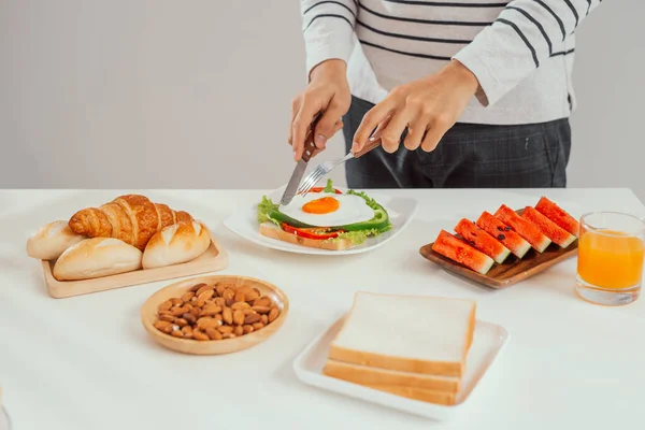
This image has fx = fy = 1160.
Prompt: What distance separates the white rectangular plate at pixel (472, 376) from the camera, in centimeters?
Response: 103.2 cm

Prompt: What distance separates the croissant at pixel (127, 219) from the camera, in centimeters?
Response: 126.6 cm

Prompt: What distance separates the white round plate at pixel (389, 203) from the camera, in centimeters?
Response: 143.7 cm

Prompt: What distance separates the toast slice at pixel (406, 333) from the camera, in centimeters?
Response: 104.5 cm

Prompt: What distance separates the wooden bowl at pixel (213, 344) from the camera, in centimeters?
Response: 105.8 cm

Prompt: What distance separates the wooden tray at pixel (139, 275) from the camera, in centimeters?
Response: 122.1 cm

